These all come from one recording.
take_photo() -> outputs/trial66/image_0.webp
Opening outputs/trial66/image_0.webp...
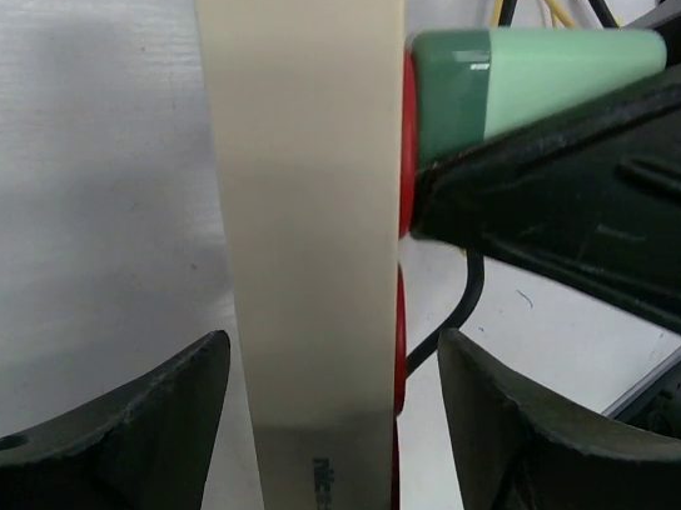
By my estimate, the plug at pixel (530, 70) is 8.2cm from the camera.
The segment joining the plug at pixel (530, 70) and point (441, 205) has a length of 2.8cm.
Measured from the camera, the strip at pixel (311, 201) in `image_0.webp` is 7.3cm away.
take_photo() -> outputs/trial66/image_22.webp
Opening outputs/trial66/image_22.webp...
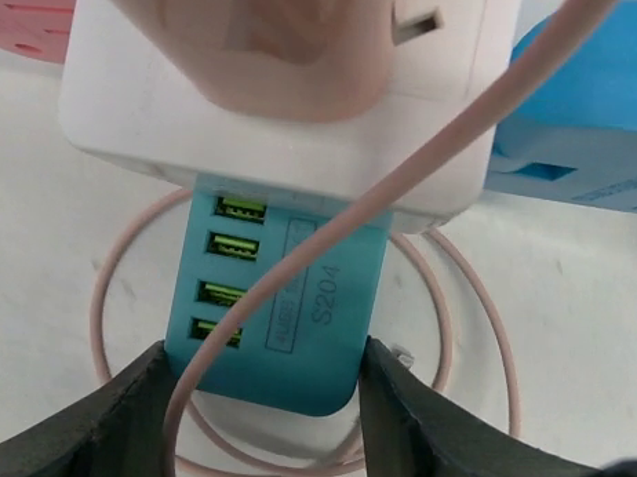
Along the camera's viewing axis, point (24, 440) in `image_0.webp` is 7.6cm out.
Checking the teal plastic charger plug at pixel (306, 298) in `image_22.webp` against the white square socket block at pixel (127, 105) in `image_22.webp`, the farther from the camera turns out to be the teal plastic charger plug.
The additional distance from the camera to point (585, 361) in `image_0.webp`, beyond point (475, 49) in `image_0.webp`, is 28.3cm.
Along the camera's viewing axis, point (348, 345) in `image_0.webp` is 8.4cm out.
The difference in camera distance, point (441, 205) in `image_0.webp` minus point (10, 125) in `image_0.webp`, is -5.0cm.
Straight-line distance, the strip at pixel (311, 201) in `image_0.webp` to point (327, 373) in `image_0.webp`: 3.1cm.
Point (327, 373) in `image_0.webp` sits 8.5cm from the camera.
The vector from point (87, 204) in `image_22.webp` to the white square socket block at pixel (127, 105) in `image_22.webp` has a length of 8.1cm.
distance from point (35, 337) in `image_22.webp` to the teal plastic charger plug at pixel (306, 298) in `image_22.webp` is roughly 9.8cm
